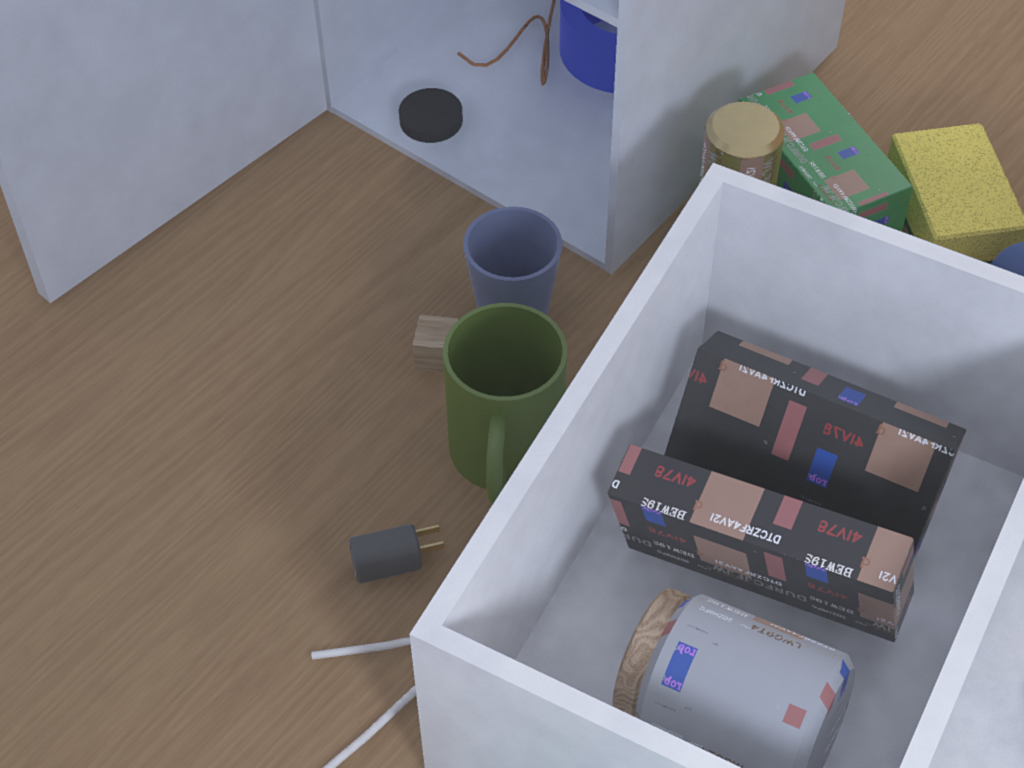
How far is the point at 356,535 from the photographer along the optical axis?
1.12 metres

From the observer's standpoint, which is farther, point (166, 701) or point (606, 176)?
point (606, 176)

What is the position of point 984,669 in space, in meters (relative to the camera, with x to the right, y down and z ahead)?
(0.291, 0.176, 1.054)

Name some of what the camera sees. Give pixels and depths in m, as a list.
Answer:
- cap (430, 115): 1.326 m
- cube (431, 342): 1.178 m

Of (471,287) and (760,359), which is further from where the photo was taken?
(471,287)

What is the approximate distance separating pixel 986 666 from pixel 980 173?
38.6cm

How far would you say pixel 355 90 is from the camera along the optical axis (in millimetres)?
1360

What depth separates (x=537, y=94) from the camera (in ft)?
4.45

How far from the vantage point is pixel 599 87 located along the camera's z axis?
4.447 ft

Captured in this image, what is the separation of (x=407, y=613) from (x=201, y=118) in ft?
1.34

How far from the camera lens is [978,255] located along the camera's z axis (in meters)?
1.24

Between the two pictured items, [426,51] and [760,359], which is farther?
[426,51]

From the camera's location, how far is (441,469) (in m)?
1.15

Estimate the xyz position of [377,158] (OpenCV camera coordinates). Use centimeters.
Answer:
(-10.4, -17.4, 132.3)

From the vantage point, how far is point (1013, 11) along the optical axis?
1420mm

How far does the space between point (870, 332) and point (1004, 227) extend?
0.18 m

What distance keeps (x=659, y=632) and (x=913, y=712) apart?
7.56 inches

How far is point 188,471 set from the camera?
114.8cm
